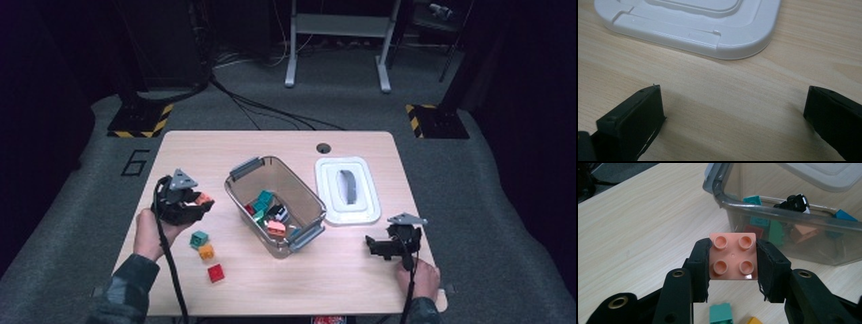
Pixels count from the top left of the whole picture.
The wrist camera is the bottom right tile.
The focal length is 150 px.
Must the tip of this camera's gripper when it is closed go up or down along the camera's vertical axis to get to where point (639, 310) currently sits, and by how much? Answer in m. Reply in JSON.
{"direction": "down", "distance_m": 0.021}

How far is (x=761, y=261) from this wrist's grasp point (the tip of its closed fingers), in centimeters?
2.6

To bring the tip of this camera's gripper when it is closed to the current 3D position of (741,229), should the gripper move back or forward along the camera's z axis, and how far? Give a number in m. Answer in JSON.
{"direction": "forward", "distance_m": 0.100}

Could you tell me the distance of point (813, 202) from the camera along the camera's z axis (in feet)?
0.99

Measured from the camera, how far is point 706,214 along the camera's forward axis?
0.31 metres

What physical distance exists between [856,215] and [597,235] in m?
0.54

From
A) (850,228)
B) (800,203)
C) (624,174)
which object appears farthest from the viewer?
(624,174)

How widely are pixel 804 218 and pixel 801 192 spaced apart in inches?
8.67

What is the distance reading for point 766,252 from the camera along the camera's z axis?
0.09m

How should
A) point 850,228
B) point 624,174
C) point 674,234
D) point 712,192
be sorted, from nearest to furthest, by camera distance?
point 850,228
point 712,192
point 674,234
point 624,174

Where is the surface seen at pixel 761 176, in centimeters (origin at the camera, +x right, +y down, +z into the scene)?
(9.9, -16.2, 34.9)

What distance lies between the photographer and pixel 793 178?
1.104ft

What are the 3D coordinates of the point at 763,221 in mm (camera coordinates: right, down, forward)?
(52, -26, 173)

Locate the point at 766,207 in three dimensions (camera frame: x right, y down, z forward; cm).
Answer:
(4.7, -3.7, 14.8)

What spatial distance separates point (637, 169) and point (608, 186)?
1.033 feet

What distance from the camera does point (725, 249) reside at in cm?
11.1

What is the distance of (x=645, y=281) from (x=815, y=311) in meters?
0.27

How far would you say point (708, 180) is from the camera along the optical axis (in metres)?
0.18

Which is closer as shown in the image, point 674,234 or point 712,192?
point 712,192

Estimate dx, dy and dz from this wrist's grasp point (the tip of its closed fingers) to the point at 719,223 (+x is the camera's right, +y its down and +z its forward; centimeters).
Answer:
(-1.0, -5.0, 18.6)

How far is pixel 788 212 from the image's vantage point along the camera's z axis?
14.2 centimetres

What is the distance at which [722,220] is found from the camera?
302 mm

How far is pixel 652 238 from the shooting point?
11.79 inches

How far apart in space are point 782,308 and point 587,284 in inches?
13.57

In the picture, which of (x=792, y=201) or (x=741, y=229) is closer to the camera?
(x=741, y=229)

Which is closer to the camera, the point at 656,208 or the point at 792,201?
the point at 792,201

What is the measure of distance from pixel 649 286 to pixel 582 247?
18.8cm
